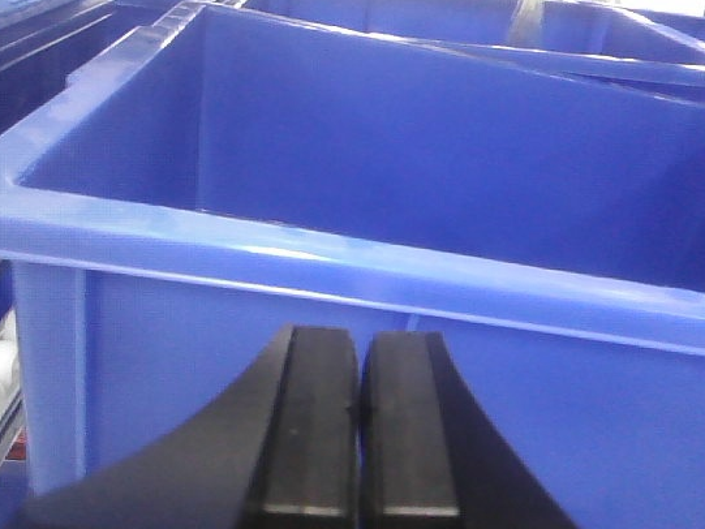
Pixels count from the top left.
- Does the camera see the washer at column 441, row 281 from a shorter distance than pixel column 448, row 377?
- I can't spot any washer.
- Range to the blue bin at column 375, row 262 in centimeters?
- 18.1 centimeters
